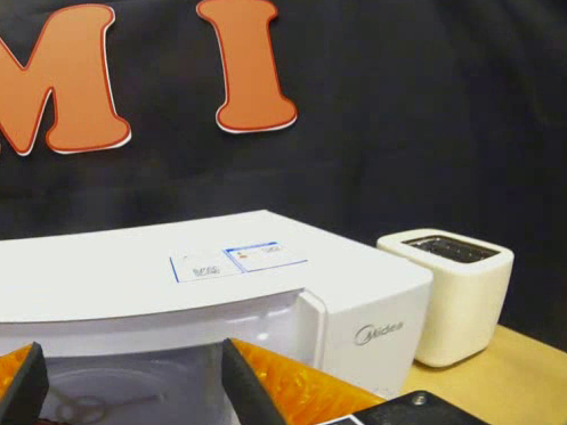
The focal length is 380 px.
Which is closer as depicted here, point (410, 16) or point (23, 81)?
point (23, 81)

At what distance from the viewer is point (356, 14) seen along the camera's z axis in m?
0.69

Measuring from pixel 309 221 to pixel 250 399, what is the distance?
1.906ft

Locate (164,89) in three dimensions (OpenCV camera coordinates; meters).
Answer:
(-0.190, -0.238, 0.561)

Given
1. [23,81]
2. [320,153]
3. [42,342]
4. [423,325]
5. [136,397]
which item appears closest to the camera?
[42,342]

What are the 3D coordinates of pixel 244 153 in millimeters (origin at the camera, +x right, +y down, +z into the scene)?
(-65, -116, 628)

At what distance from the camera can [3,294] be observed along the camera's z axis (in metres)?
0.17

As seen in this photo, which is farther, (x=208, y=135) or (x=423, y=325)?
(x=208, y=135)

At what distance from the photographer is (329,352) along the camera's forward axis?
181 mm

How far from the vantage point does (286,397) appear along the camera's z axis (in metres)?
0.11

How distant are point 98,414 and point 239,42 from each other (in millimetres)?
673

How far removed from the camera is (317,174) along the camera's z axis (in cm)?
68.6

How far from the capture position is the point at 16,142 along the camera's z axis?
475 millimetres

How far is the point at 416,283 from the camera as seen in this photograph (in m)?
0.20

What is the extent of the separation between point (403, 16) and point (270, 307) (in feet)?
2.81

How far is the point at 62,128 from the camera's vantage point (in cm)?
50.3

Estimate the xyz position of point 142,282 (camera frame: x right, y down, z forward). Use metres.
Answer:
(-0.086, 0.051, 0.212)

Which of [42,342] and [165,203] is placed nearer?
[42,342]

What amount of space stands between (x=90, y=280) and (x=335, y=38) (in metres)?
0.69

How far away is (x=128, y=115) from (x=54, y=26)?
241 millimetres

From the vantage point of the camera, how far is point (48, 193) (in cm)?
51.1

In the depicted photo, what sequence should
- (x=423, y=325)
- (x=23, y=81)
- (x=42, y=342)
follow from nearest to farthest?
(x=42, y=342) → (x=423, y=325) → (x=23, y=81)

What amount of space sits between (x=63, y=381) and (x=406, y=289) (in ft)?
1.21
